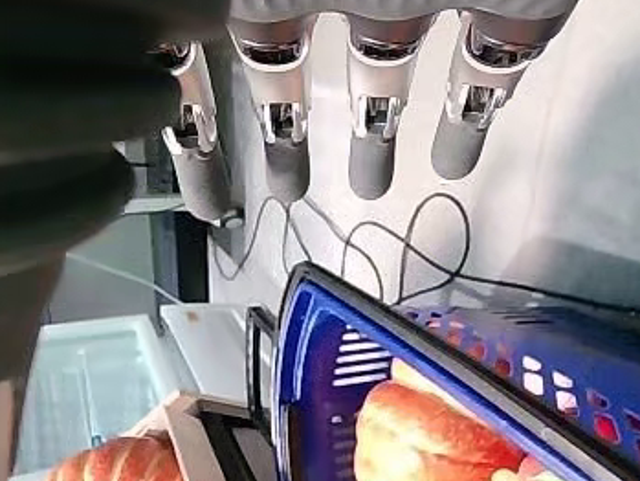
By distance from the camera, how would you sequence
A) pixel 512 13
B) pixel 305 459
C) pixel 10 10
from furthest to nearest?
pixel 305 459, pixel 512 13, pixel 10 10

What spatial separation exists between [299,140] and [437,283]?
0.772 meters

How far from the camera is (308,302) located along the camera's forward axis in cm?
50.8

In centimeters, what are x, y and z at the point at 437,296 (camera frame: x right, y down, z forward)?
(18.6, 9.1, 91.2)

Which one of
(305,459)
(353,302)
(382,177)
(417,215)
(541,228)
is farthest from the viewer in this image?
(417,215)

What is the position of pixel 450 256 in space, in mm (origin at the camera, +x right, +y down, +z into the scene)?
(198, 27, 887)

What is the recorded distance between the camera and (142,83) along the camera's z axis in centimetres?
6.4

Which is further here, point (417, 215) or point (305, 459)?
point (417, 215)

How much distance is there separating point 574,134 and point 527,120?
7.8 centimetres

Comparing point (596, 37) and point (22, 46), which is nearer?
point (22, 46)

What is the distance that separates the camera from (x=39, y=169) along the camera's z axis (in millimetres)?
59

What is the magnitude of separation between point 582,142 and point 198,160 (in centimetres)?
60.7

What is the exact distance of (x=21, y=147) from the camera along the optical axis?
5.5cm

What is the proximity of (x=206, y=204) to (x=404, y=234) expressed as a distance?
0.852m

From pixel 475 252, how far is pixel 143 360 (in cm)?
90.0

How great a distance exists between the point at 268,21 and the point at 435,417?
0.383 metres

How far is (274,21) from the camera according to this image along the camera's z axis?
4.59 inches

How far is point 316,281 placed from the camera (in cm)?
46.5

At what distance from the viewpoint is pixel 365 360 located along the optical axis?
572 millimetres

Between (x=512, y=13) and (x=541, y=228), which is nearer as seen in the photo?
(x=512, y=13)

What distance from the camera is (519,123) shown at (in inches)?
29.64

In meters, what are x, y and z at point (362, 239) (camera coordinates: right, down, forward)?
(0.083, 0.003, 1.160)

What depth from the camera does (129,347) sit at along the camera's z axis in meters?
1.465
